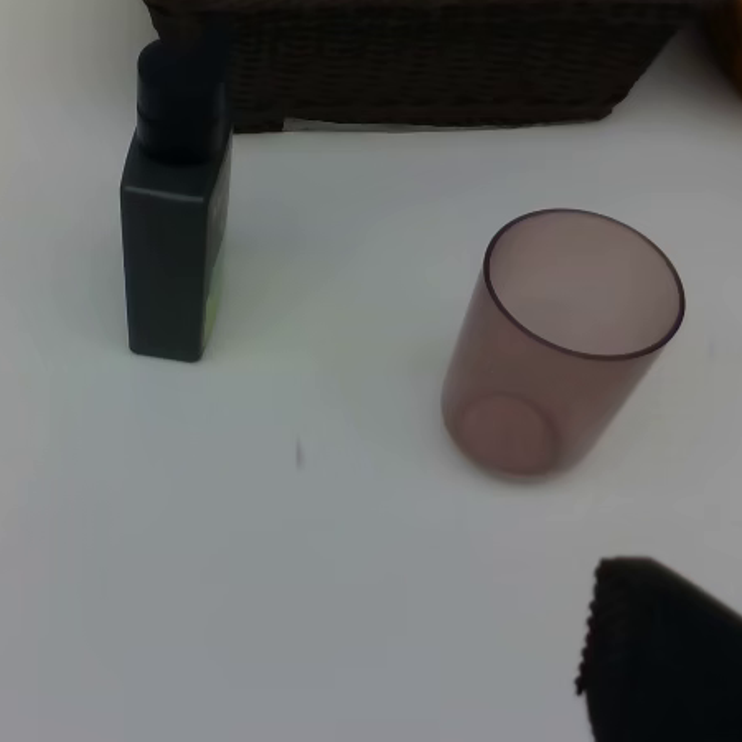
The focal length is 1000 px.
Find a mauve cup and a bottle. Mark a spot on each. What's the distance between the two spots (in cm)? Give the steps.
Mauve cup: pixel (576, 309), depth ≈ 39.9 cm
Bottle: pixel (175, 173), depth ≈ 36.9 cm
Offset across the image ≈ 16.4 cm
Depth offset = 39.9 − 36.9 = 3.0 cm
Straight-line distance = √(offset across the image² + depth offset²) = √(16.4² + 3.0²) = 16.7 cm
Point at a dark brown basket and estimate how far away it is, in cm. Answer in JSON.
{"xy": [348, 37], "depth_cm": 48.6}
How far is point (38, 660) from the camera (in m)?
0.362
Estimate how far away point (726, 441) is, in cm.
43.0
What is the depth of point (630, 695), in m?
0.106
